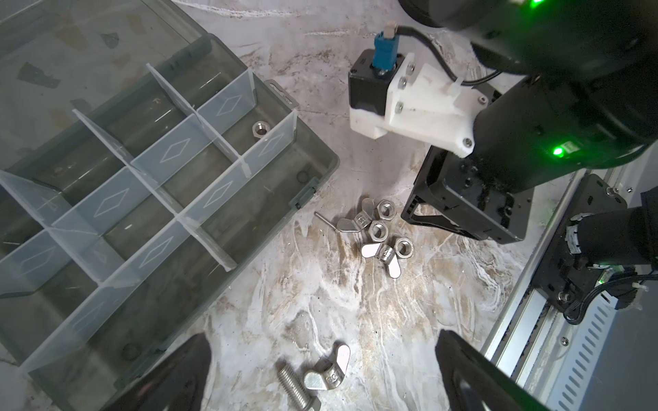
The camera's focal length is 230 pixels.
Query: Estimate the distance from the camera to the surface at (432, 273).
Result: 0.287 m
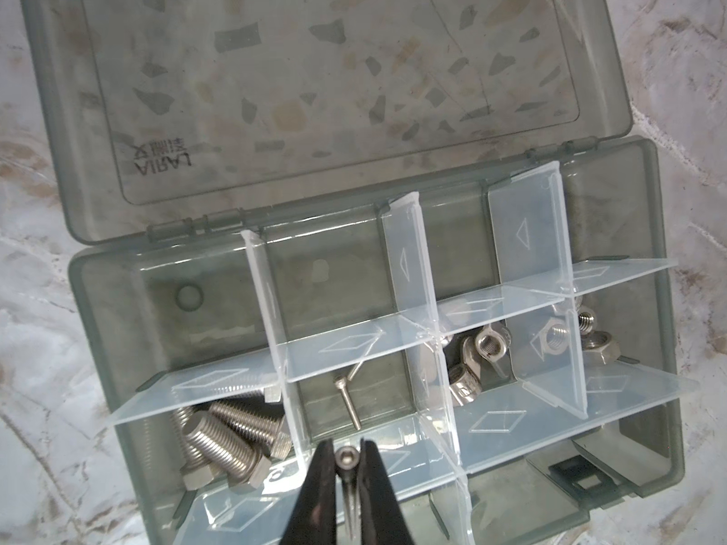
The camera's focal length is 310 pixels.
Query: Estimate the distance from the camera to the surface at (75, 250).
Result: 0.162 m
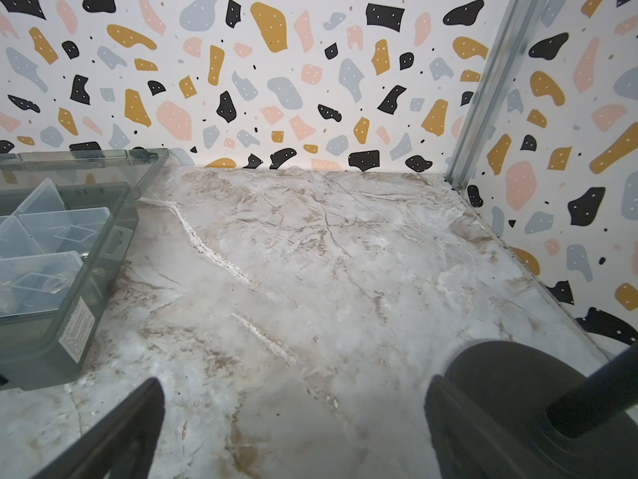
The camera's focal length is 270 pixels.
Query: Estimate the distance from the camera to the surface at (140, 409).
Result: 0.076 m
